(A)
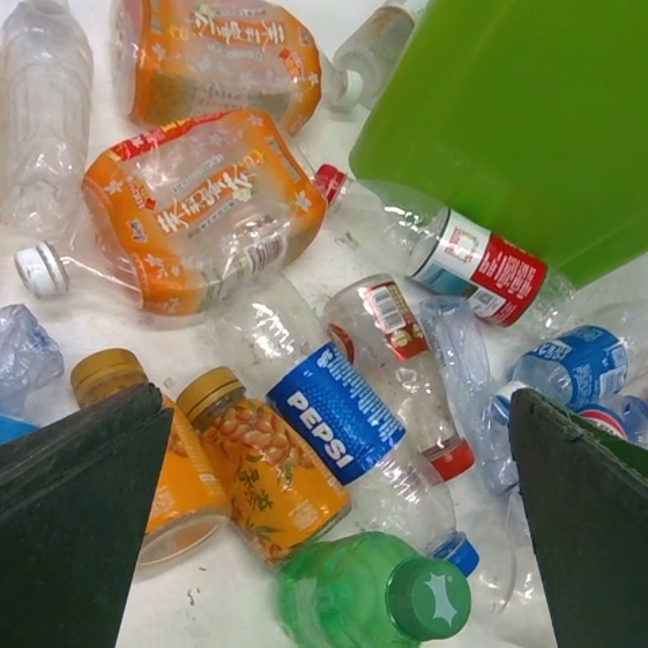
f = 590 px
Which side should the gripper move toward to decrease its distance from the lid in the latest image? Right
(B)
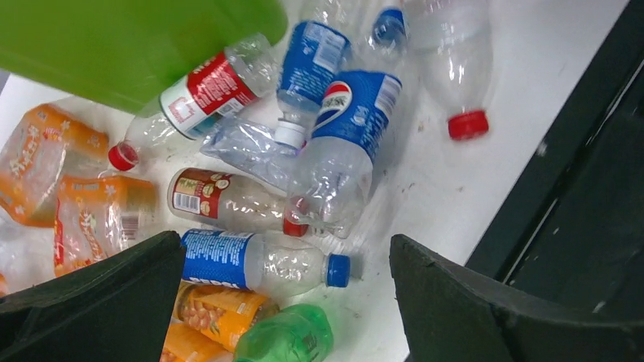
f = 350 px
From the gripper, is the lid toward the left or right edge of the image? Right
